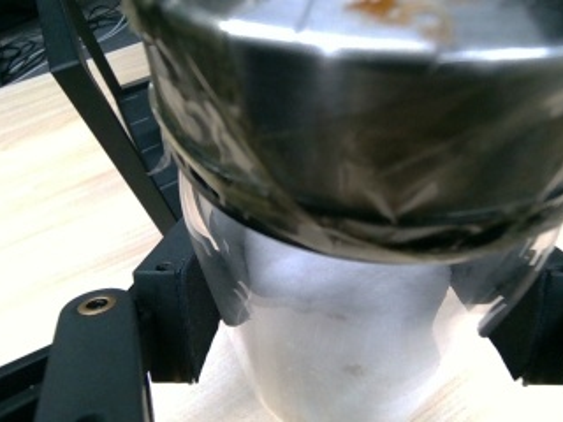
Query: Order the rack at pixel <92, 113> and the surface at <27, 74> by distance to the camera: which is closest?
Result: the rack at pixel <92, 113>
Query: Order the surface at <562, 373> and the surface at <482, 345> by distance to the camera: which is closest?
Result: the surface at <562, 373>
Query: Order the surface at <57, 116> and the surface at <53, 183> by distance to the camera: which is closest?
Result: the surface at <53, 183>
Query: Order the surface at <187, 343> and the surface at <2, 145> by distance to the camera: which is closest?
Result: the surface at <187, 343>
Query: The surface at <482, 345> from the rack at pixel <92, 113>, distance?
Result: 22.6 centimeters
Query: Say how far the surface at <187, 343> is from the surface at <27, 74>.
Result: 209.8 centimeters
